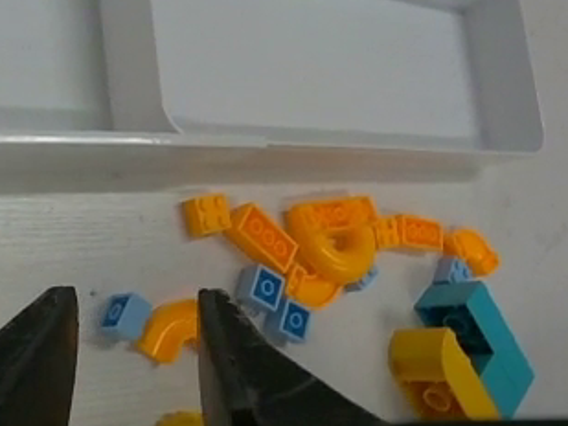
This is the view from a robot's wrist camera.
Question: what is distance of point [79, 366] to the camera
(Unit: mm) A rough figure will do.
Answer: 260 millimetres.

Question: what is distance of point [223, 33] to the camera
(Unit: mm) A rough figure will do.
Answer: 333 millimetres.

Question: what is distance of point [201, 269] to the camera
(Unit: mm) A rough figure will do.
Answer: 305 millimetres.

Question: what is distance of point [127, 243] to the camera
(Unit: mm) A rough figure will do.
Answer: 283 millimetres.

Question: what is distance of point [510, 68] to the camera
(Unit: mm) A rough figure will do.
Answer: 447 millimetres.

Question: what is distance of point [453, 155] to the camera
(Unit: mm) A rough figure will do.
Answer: 383 millimetres.

